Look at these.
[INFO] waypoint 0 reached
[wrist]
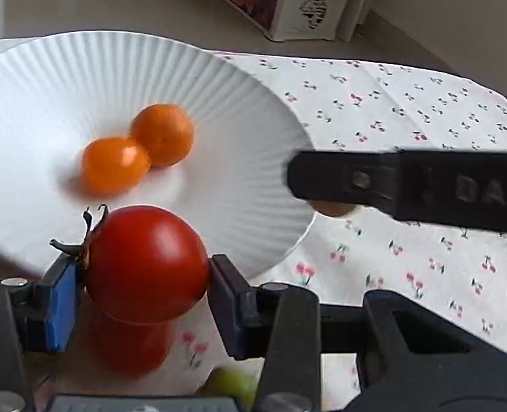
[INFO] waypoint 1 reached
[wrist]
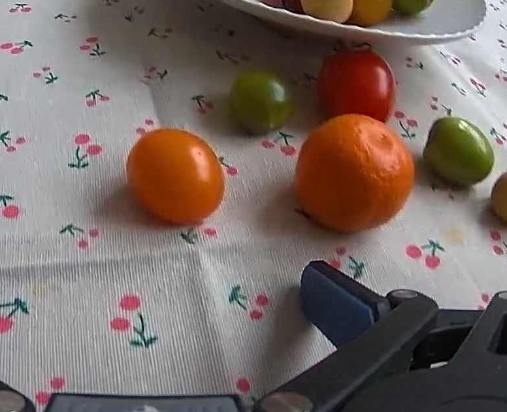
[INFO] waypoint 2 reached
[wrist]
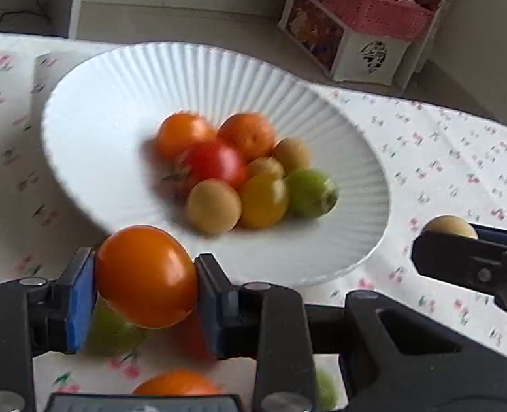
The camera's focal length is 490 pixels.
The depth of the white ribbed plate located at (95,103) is 0.275 meters.
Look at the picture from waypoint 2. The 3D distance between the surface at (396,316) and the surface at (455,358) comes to 0.020 meters.
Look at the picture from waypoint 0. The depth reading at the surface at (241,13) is 1.293 meters.
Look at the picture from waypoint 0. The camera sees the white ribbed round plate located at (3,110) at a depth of 0.245 meters.
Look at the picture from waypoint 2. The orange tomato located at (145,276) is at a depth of 0.133 meters.
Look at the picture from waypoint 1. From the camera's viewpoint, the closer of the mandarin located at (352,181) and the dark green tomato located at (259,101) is the mandarin.
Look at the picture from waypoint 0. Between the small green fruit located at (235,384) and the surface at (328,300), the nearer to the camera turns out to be the small green fruit located at (235,384).
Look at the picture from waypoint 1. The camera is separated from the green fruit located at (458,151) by 0.192 meters.
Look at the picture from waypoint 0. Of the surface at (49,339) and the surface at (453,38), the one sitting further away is the surface at (453,38).
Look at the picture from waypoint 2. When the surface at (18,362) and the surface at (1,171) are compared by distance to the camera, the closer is the surface at (18,362).
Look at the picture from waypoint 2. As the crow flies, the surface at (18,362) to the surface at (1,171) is 0.221 meters.
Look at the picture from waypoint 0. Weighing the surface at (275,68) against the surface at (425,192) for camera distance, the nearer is the surface at (425,192).
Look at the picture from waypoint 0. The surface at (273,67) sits 0.418 meters from the camera.
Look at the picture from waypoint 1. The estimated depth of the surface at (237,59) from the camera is 0.239 meters.
